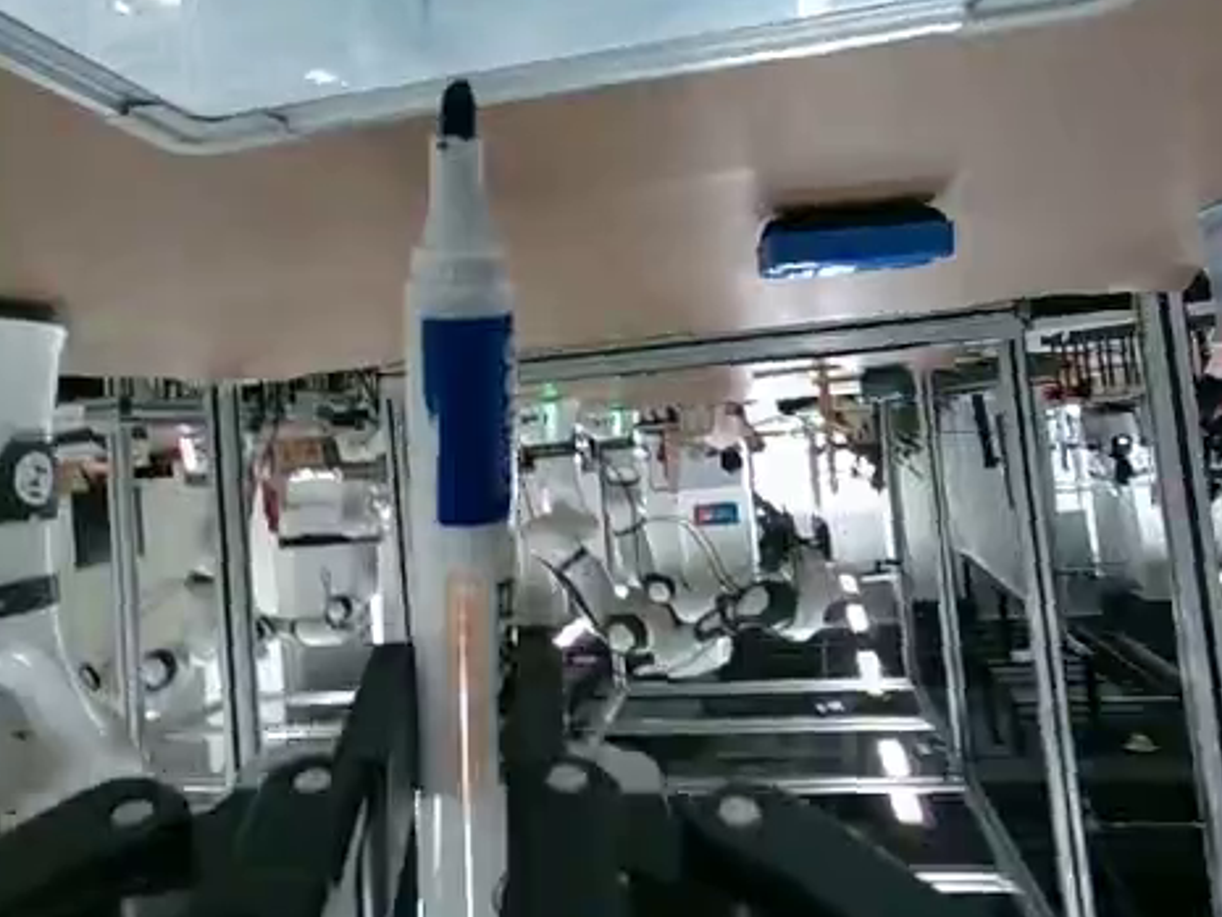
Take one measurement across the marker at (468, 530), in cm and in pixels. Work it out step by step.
Real span ≈ 1.3 cm
Edge pixels: (410, 531), (507, 530)
Span in pixels = √((507 − 410)² + (531 − 530)²) = 97 px
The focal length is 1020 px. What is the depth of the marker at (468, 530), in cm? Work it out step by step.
Distance = focal length × real span ÷ span in pixels = 1020 × 1.3 ÷ 97 = 13.7 cm
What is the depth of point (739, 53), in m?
0.302
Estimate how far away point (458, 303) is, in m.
0.128
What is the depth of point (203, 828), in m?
0.107
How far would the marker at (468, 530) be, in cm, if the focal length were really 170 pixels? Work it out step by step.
Distance = focal length × real span ÷ span in pixels = 170 × 1.3 ÷ 97 = 2.3 cm
